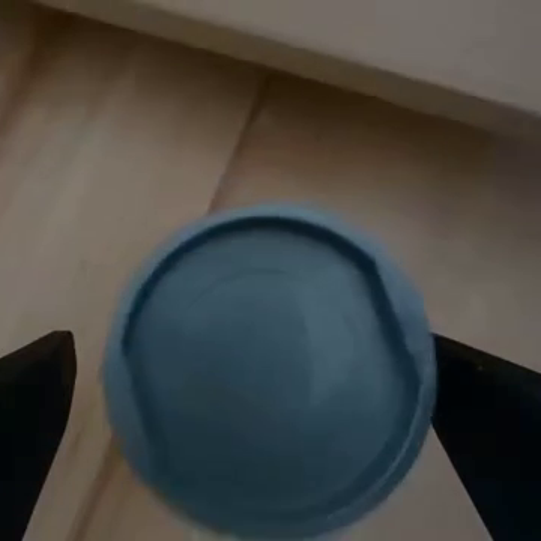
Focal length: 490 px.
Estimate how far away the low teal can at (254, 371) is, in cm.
9.7
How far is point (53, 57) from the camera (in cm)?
16.8
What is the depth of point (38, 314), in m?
0.153
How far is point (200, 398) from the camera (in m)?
0.100
